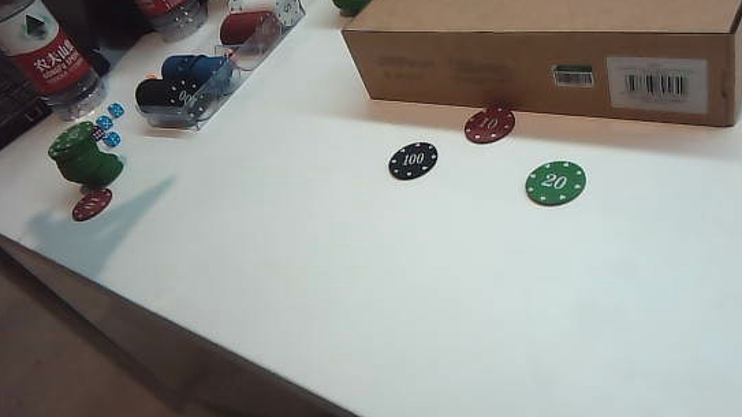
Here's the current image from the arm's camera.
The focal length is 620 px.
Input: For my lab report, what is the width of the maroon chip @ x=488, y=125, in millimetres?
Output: Width-wise, the maroon chip @ x=488, y=125 comes in at 41 millimetres.
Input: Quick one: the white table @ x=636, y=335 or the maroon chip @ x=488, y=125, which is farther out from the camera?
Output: Given the maroon chip @ x=488, y=125 and the white table @ x=636, y=335, the farther one from the lens is the maroon chip.
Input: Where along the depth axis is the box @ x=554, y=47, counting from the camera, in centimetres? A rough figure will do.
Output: The estimated depth of the box @ x=554, y=47 from the camera is 41 centimetres.
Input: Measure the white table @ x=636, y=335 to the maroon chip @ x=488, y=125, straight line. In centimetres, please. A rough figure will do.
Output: Taking depth into account, the white table @ x=636, y=335 and the maroon chip @ x=488, y=125 are 20 centimetres apart.
